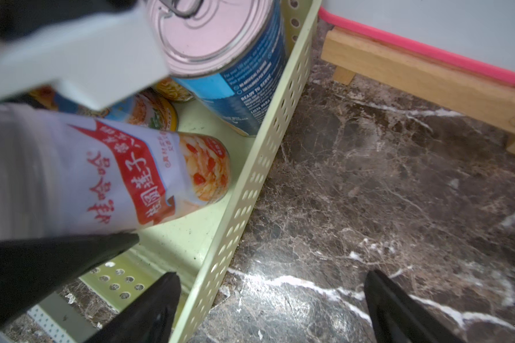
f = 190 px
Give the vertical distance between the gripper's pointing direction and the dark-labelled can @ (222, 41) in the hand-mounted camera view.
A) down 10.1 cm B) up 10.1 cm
B) up 10.1 cm
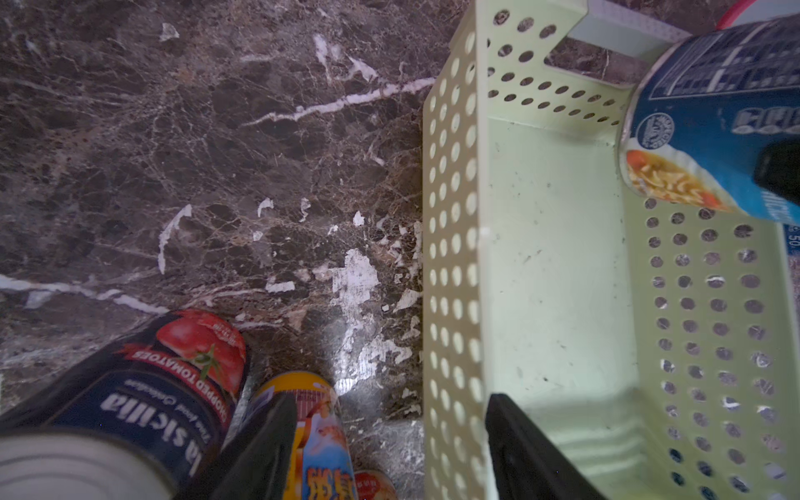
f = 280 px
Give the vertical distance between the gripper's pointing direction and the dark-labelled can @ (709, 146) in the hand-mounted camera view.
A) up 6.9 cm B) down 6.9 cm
A) up 6.9 cm
